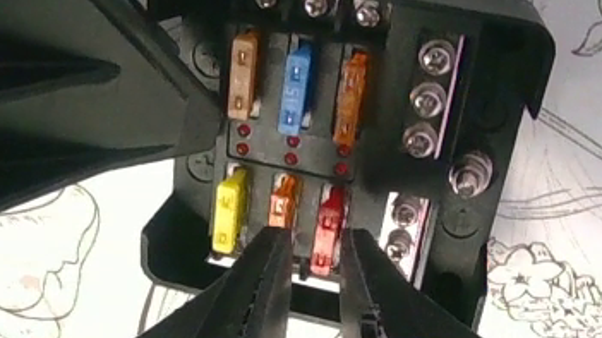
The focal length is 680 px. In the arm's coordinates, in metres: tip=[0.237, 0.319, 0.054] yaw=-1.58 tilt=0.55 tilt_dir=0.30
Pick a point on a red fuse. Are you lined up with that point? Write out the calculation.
Red fuse: pixel (331, 210)
Going straight down, the gripper lands at: (315, 209)
Gap right in the image ≈ 0.004 m
Gap up in the image ≈ 0.001 m
Image right, in the arm's axes = (cos(yaw), sin(yaw)) = (cos(-1.58), sin(-1.58)) = (-0.009, -1.000)
Image up, in the arm's axes = (-sin(yaw), cos(yaw)) = (1.000, -0.009)
Move = gap right × image right + gap up × image up = 0.004 × (-0.009, -1.000) + 0.001 × (1.000, -0.009) = (0.001, -0.004) m
Goal = tip + move = (0.237, 0.319) + (0.001, -0.004) = (0.238, 0.315) m
Distance to move = √(0.001² + (-0.004)²) = 0.004 m
Lined up (within 0.02 m)? 0.004 < 0.02, so yes
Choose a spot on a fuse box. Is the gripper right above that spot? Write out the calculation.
Fuse box: pixel (374, 93)
Going straight down, the gripper lands at: (315, 209)
Gap right in the image ≈ 0.014 m
Gap up in the image ≈ 0.030 m
Image right, in the arm's axes = (cos(yaw), sin(yaw)) = (cos(-1.58), sin(-1.58)) = (-0.009, -1.000)
Image up, in the arm's axes = (-sin(yaw), cos(yaw)) = (1.000, -0.009)
Move = gap right × image right + gap up × image up = 0.014 × (-0.009, -1.000) + 0.030 × (1.000, -0.009) = (0.030, -0.014) m
Goal = tip + move = (0.237, 0.319) + (0.030, -0.014) = (0.267, 0.305) m
Distance to move = √(0.030² + (-0.014)²) = 0.033 m
Lined up (within 0.02 m)? 0.033 ≥ 0.02, so no
